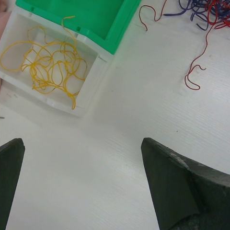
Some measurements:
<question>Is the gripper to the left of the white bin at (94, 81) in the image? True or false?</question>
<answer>true</answer>
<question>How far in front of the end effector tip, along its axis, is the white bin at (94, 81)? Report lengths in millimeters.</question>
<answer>188</answer>
